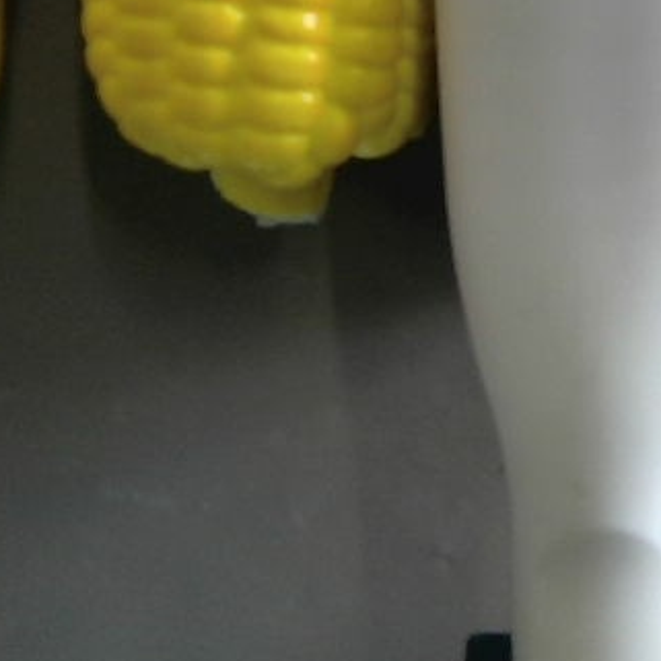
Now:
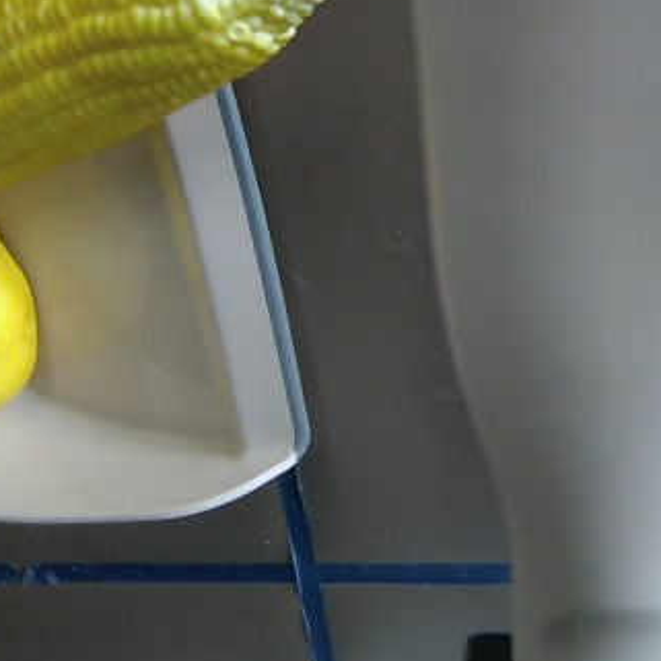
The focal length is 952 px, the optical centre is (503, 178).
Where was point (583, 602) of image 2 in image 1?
moved
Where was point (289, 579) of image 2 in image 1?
out of view
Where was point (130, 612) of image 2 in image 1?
out of view
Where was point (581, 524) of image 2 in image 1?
moved
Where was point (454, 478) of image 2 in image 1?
out of view
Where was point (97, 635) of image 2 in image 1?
out of view
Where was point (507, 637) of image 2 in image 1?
on the gripper
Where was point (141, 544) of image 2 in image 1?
out of view
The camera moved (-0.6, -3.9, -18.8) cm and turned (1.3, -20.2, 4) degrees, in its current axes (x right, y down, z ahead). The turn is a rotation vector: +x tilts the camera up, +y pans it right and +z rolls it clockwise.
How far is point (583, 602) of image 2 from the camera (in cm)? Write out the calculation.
Same point in image 1: it moved, so can't triangulate
Depth ≈ 15.3 cm
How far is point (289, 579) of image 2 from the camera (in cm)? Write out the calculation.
Same point in image 1: out of view, so can't triangulate
Depth ≈ 40.9 cm
